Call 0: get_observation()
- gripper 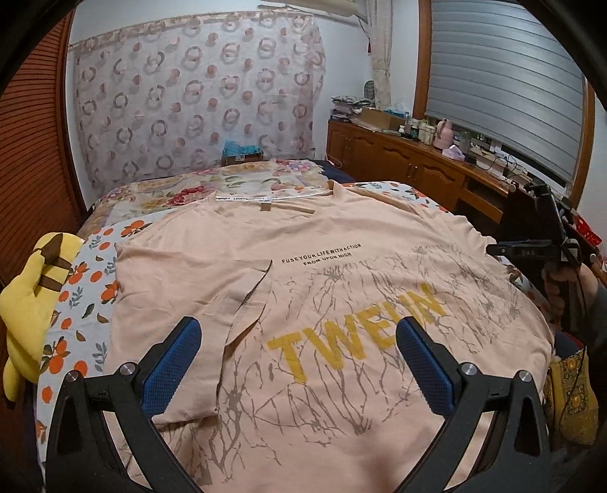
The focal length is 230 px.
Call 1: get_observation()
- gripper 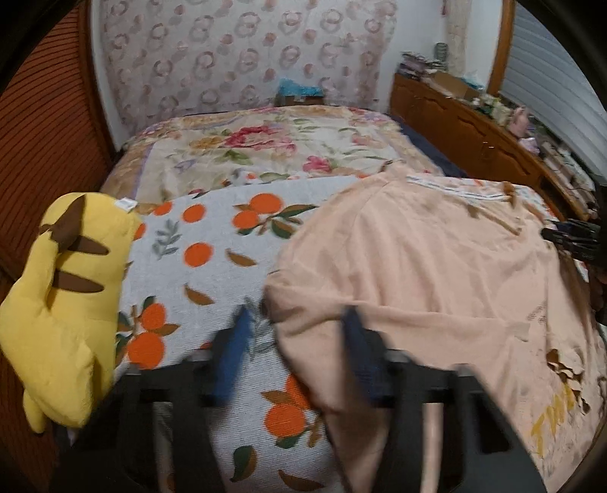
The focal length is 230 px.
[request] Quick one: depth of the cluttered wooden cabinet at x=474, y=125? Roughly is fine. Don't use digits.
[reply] Ninety-nine centimetres.
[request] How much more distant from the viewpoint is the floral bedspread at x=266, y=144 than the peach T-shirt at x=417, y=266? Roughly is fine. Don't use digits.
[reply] Sixty-three centimetres.
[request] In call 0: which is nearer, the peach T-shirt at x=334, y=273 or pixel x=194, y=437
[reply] Pixel x=194, y=437.
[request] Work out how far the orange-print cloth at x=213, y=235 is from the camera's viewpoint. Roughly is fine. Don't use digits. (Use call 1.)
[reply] Sixteen centimetres.
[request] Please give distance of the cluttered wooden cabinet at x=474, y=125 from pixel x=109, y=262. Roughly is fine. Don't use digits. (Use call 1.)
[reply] One hundred seventy-six centimetres.
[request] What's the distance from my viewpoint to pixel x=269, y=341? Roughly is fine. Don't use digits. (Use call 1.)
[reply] Twelve centimetres.
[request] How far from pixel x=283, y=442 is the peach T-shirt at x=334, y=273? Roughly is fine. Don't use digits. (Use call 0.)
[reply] Seventeen centimetres.
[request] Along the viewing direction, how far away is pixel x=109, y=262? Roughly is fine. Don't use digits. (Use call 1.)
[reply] Twenty-six centimetres.
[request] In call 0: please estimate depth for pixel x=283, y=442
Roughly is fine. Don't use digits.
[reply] Twelve centimetres.
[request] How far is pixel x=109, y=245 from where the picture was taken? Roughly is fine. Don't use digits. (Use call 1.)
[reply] Twenty-seven centimetres.
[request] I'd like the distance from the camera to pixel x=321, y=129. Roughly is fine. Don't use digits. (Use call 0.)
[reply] Two hundred three centimetres.
